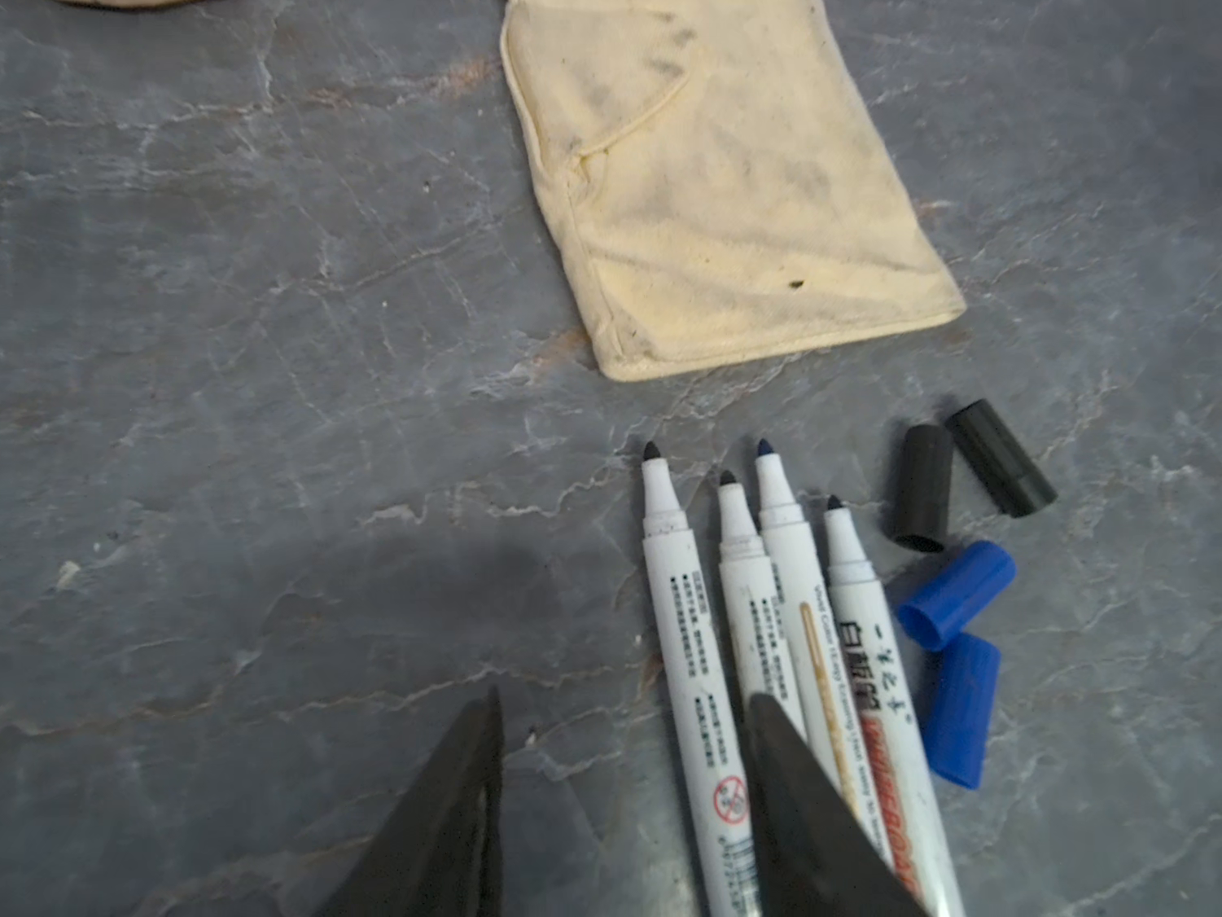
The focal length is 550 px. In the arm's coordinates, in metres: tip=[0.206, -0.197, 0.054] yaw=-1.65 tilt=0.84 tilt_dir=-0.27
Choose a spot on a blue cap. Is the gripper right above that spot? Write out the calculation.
Blue cap: pixel (932, 616)
Spot straight below the gripper: (567, 709)
Offset right in the picture: about 0.096 m
Offset up in the picture: about 0.020 m
Picture right, in the arm's axes = (cos(yaw), sin(yaw)) = (cos(-1.65), sin(-1.65)) = (-0.079, -0.997)
Picture up, in the arm's axes = (-sin(yaw), cos(yaw)) = (0.997, -0.079)
Move = offset right * picture right + offset up * picture up = 0.096 * (-0.079, -0.997) + 0.020 * (0.997, -0.079) = (0.012, -0.097) m
New position = tip + move = (0.206, -0.197) + (0.012, -0.097) = (0.218, -0.294) m
Length of the move = sqrt(0.012^2 + (-0.097)^2) = 0.098 m
Lined up (within 0.02 m)? 0.098 >= 0.02, so no
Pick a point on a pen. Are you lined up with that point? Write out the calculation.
Pen: pixel (688, 634)
Spot straight below the gripper: (567, 709)
Offset right in the picture: about 0.028 m
Offset up in the picture: about 0.016 m
Picture right, in the arm's axes = (cos(yaw), sin(yaw)) = (cos(-1.65), sin(-1.65)) = (-0.079, -0.997)
Picture up, in the arm's axes = (-sin(yaw), cos(yaw)) = (0.997, -0.079)
Move = offset right * picture right + offset up * picture up = 0.028 * (-0.079, -0.997) + 0.016 * (0.997, -0.079) = (0.014, -0.029) m
New position = tip + move = (0.206, -0.197) + (0.014, -0.029) = (0.220, -0.226) m
Length of the move = sqrt(0.014^2 + (-0.029)^2) = 0.032 m
Lined up (within 0.02 m)? 0.032 >= 0.02, so no
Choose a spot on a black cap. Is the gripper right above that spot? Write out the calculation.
Black cap: pixel (1013, 480)
Spot straight below the gripper: (567, 709)
Offset right in the picture: about 0.134 m
Offset up in the picture: about 0.057 m
Picture right, in the arm's axes = (cos(yaw), sin(yaw)) = (cos(-1.65), sin(-1.65)) = (-0.079, -0.997)
Picture up, in the arm's axes = (-sin(yaw), cos(yaw)) = (0.997, -0.079)
Move = offset right * picture right + offset up * picture up = 0.134 * (-0.079, -0.997) + 0.057 * (0.997, -0.079) = (0.046, -0.138) m
New position = tip + move = (0.206, -0.197) + (0.046, -0.138) = (0.252, -0.335) m
Length of the move = sqrt(0.046^2 + (-0.138)^2) = 0.145 m
Lined up (within 0.02 m)? 0.145 >= 0.02, so no
